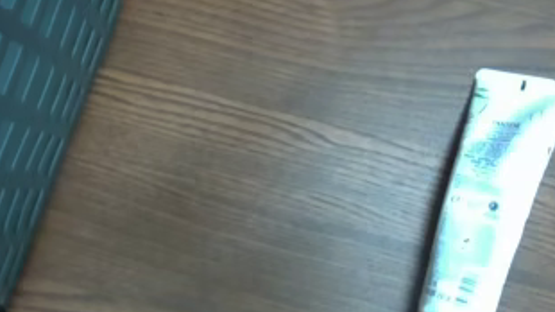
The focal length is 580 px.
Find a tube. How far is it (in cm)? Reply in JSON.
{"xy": [521, 104], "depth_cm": 42.4}
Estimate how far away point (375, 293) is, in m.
0.427
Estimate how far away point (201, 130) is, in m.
0.442
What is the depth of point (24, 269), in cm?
42.6
